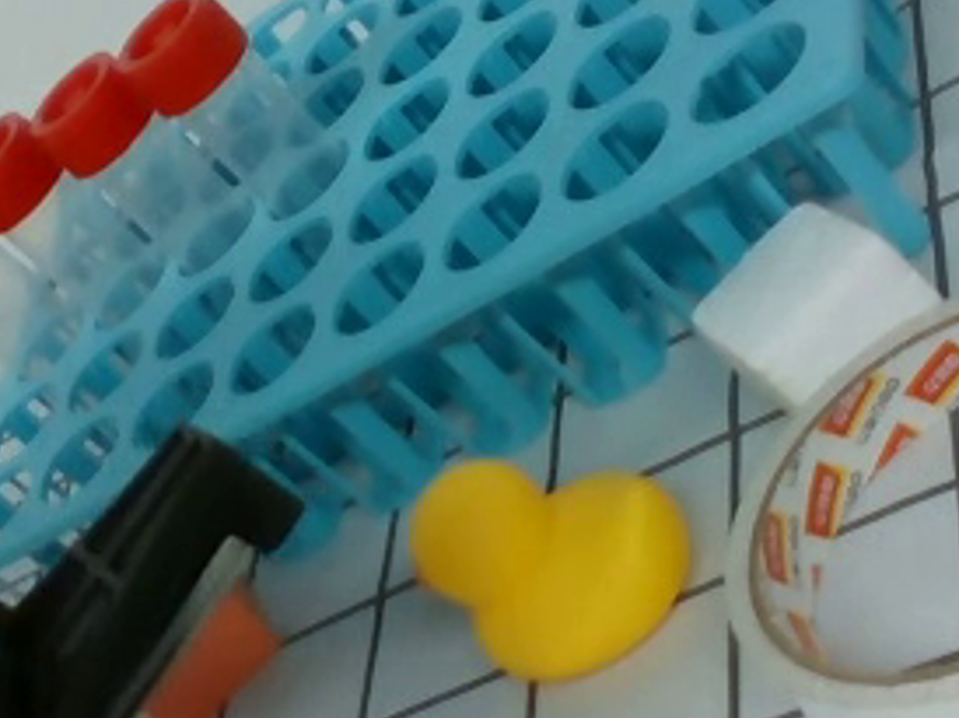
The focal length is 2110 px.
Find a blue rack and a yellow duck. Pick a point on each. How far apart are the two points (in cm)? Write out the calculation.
Blue rack: pixel (635, 96), depth ≈ 44.1 cm
Yellow duck: pixel (558, 569), depth ≈ 40.7 cm
Gap in the image plane ≈ 9.9 cm
Depth gap = 44.1 − 40.7 = 3.4 cm
Total distance = √(gap in the image plane² + depth gap²) = √(9.9² + 3.4²) = 10.5 cm
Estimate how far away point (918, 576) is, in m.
0.374
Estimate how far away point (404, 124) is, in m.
0.517
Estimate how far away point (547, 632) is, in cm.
40.8
